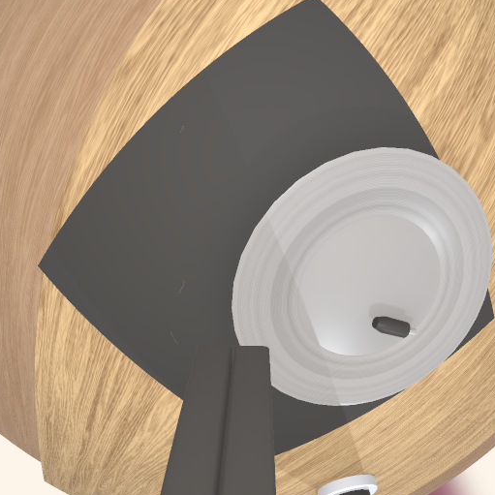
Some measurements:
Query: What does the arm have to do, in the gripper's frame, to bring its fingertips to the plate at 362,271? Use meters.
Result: It needs 0.077 metres to the right, 0.002 metres up and 0.077 metres forward.
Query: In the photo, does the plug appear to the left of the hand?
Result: nope
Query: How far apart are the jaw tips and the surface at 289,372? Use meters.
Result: About 0.101 metres from the surface at 289,372.
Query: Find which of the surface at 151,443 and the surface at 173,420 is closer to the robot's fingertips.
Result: The surface at 173,420 is the nearer one.
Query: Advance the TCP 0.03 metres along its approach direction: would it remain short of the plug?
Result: yep
